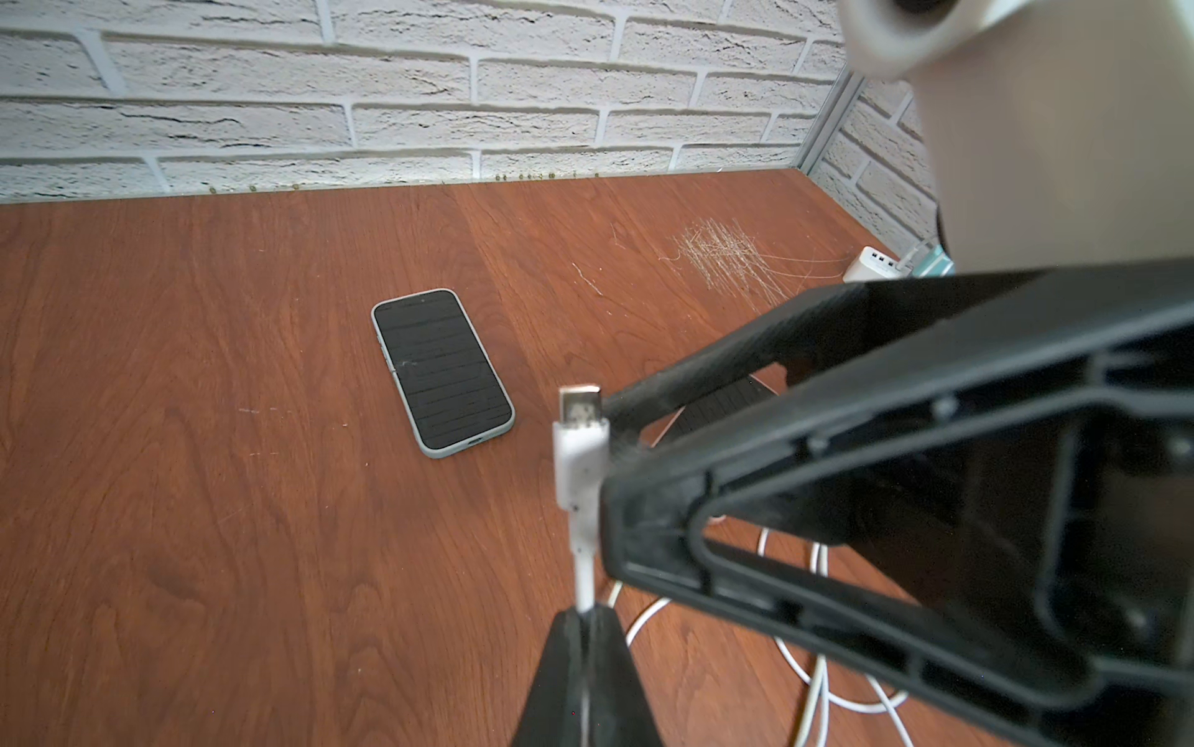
how wide would u say the phone at pixel [458, 403] is
=> About 7.2 cm
